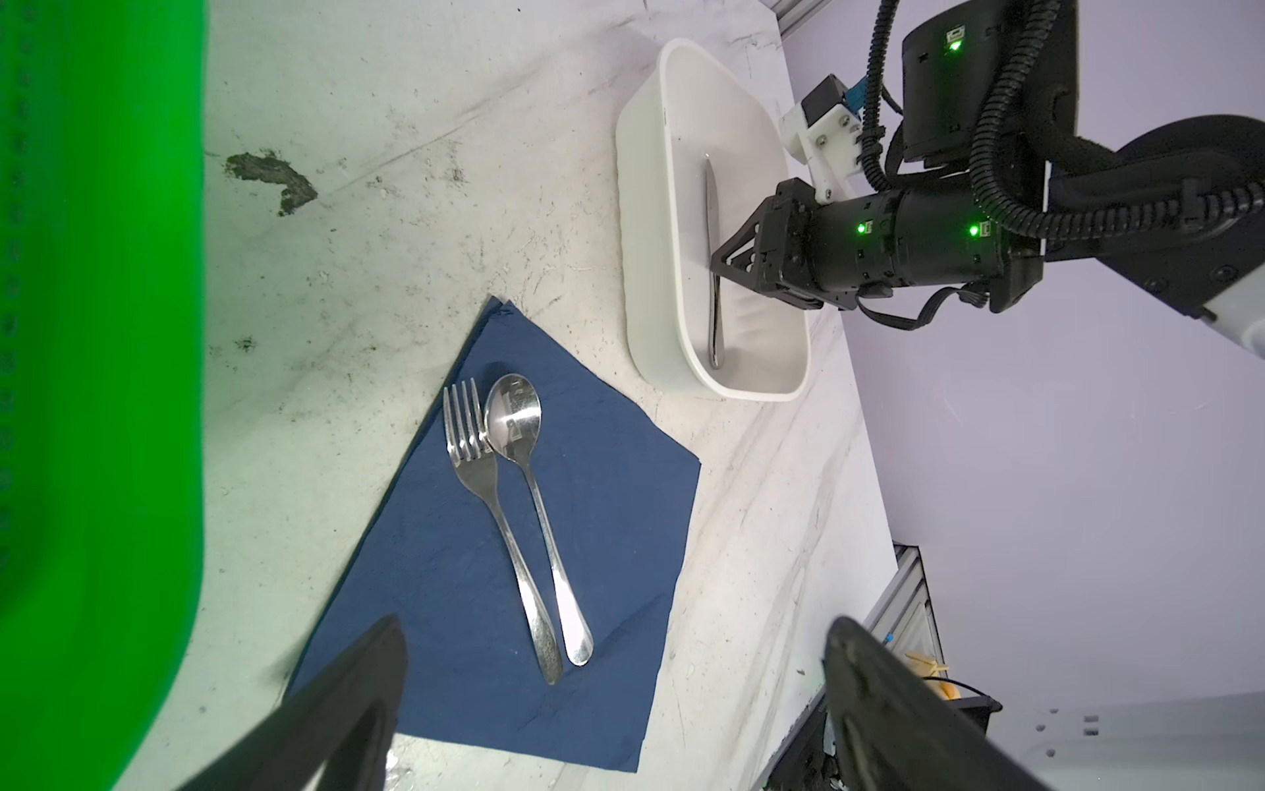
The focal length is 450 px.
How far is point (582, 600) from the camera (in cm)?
27.1
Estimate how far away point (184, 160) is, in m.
0.111
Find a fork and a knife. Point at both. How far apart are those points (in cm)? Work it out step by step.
Fork: at (472, 454), depth ≈ 23.8 cm
Knife: at (709, 174), depth ≈ 42.2 cm
Difference across the image ≈ 27.5 cm
Depth difference = 42.2 - 23.8 = 18.4 cm
Straight-line distance = √(difference across the image² + depth difference²) = √(27.5² + 18.4²) = 33.1 cm
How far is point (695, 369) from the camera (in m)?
0.282
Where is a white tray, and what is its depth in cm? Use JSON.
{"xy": [692, 117], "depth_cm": 39.1}
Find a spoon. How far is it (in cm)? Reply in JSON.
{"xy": [511, 399], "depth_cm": 24.1}
